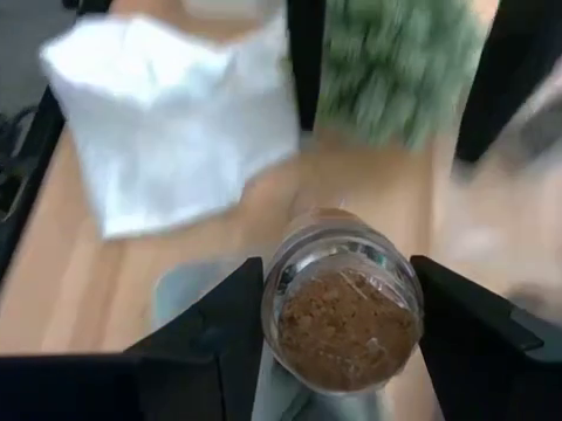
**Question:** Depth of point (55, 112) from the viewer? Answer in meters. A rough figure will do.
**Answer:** 0.37 metres

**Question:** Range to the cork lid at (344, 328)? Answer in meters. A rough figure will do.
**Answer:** 0.08 metres

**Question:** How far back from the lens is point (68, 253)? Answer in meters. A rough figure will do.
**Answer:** 0.34 metres

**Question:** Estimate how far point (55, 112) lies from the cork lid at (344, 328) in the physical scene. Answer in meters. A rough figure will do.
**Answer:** 0.39 metres

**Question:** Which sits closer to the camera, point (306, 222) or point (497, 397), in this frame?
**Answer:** point (497, 397)

